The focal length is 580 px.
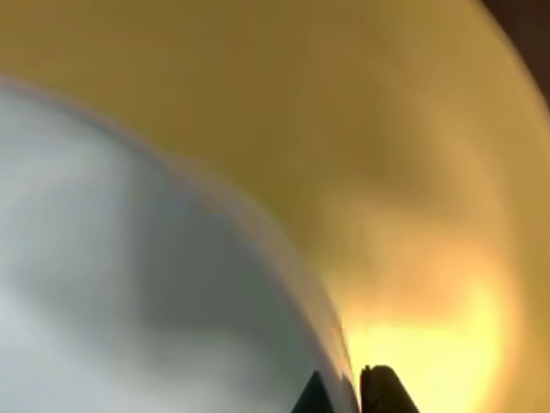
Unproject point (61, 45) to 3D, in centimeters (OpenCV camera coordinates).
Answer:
(-4.6, -3.6, 13.3)

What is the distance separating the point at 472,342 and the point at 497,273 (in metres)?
0.017

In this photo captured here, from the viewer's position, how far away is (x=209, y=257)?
0.414 ft

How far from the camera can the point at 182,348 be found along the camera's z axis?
0.129 meters

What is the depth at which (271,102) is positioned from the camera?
128 millimetres

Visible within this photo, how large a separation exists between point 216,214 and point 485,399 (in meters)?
0.072

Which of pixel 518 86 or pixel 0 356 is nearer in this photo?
pixel 518 86

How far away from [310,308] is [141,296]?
0.036 m

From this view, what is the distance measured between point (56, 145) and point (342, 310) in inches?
2.78

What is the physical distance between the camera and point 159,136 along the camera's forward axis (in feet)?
0.436

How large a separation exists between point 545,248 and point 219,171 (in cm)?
7.3

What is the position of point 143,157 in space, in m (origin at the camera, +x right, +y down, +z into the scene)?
(-0.028, -0.011, 0.128)

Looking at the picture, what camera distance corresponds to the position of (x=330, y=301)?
0.131 m

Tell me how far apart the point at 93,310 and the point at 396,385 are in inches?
2.96

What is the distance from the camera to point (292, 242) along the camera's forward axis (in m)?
0.131

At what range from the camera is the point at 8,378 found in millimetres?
135

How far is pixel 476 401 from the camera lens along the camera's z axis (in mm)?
125

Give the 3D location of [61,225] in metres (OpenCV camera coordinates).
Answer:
(-0.045, 0.004, 0.129)

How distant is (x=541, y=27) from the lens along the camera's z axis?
4.71 inches
